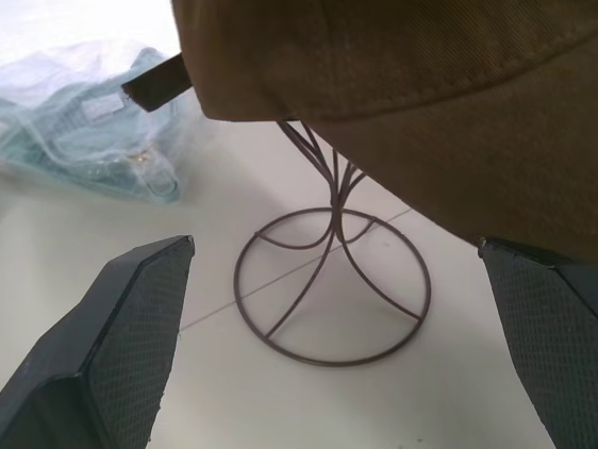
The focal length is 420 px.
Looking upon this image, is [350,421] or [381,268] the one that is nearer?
[350,421]

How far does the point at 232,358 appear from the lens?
0.294 metres

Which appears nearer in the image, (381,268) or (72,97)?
(381,268)

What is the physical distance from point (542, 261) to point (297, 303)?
253mm

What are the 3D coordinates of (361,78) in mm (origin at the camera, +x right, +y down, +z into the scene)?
(15, -36, 103)

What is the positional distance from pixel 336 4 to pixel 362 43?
1.0 cm

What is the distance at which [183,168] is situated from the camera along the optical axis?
1.428ft

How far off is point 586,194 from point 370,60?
0.060 m

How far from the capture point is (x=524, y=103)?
98mm

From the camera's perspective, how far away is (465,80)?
0.321 feet

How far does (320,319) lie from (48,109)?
36.3cm

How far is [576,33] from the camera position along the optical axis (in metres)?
0.096

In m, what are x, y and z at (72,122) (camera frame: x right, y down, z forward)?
(-0.233, -0.105, 0.428)

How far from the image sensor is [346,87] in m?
0.105

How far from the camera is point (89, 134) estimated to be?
1.363 feet

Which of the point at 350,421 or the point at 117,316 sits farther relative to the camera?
the point at 350,421

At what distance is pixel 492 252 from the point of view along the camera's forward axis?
3.77 inches
